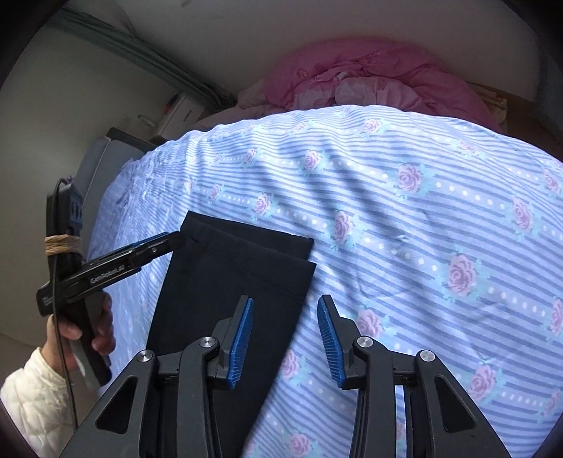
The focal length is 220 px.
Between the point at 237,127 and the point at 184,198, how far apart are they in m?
0.140

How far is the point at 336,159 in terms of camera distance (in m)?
0.167

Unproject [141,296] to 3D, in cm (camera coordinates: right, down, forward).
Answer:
(-25.2, 9.6, 31.5)

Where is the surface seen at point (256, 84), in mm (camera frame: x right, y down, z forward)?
(-170, -925, 1034)

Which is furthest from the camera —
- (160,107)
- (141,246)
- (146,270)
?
(160,107)

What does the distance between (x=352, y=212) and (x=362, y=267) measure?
39 millimetres

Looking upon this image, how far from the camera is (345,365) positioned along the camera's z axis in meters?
0.066

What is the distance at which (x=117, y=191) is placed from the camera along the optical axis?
0.892 meters

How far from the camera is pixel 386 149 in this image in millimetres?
143

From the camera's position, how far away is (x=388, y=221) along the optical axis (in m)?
0.127

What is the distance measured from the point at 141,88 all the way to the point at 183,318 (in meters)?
1.981

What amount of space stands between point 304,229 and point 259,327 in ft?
0.271

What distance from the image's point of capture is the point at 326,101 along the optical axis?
67.6 centimetres

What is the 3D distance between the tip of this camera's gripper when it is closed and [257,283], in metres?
0.046

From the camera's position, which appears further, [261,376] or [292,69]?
[292,69]

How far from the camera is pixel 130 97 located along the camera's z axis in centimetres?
114.2

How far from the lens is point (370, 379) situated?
0.180 ft

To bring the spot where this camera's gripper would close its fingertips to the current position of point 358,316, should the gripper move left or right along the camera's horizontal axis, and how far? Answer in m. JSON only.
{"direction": "right", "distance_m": 0.043}

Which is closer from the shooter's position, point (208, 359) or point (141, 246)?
point (208, 359)

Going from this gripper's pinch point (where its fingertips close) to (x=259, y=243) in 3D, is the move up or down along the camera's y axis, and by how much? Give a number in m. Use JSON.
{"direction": "up", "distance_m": 0.035}

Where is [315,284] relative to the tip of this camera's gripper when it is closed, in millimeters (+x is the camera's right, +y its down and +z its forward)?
(19, -8, 15)

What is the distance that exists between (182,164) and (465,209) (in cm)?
43.0

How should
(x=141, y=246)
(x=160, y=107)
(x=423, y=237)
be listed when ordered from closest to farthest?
(x=423, y=237)
(x=141, y=246)
(x=160, y=107)

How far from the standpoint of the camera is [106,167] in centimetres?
103.7

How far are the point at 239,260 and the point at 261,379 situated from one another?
0.334ft

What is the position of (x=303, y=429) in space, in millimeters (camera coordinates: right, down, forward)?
(13, 132, 111)

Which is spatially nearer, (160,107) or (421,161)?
(421,161)
